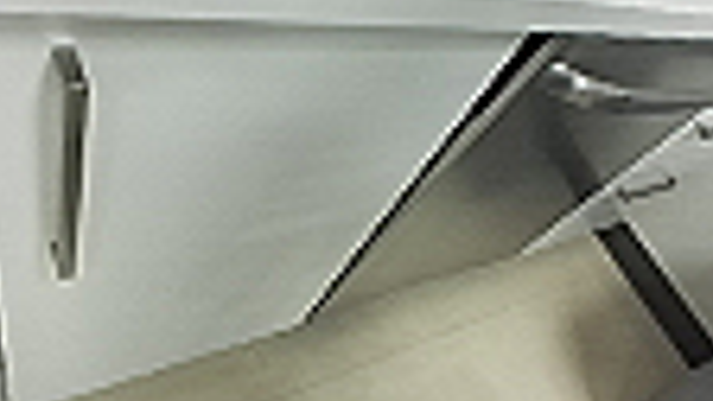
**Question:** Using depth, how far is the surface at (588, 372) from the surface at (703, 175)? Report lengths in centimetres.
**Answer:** Estimated: 59.6 cm.

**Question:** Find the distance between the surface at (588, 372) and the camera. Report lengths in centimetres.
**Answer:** Its depth is about 146.7 cm.

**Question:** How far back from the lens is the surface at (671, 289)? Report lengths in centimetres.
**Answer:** Roughly 161.0 cm from the viewpoint.

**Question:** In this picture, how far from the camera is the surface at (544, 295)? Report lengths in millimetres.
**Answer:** It's 1565 mm away.

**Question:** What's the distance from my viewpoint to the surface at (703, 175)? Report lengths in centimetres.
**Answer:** About 144.8 cm from the camera.

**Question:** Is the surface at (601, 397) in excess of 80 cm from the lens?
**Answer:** Yes.

